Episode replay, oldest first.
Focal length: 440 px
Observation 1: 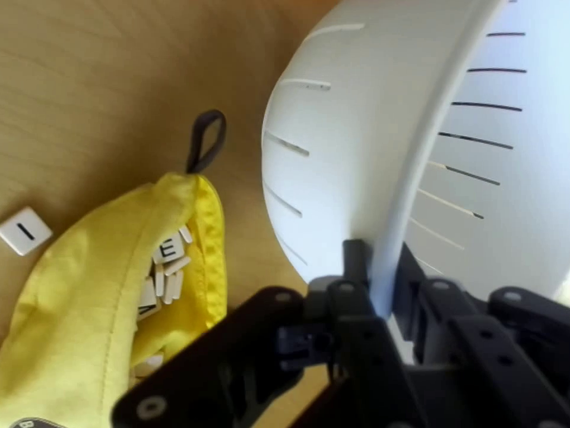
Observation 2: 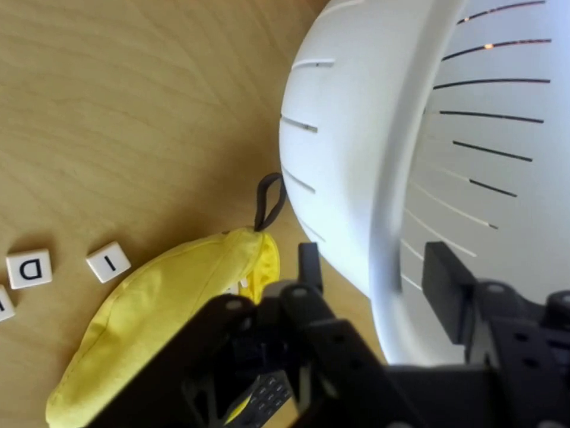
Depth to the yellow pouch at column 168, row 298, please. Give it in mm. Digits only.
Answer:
243
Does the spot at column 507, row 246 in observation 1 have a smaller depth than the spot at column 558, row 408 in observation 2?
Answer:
no
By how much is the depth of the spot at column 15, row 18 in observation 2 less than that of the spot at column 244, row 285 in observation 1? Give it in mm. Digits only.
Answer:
140
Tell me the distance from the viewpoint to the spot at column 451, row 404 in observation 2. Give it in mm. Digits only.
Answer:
85
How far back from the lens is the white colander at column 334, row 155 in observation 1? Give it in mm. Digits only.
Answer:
167
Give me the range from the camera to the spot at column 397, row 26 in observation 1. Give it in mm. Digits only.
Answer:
154
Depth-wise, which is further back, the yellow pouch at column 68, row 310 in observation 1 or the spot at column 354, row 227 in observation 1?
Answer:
yellow pouch at column 68, row 310 in observation 1
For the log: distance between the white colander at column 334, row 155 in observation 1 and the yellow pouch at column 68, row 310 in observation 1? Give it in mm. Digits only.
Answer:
150
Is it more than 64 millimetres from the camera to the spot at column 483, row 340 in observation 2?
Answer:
yes
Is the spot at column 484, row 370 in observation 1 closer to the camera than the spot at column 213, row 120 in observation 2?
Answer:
yes
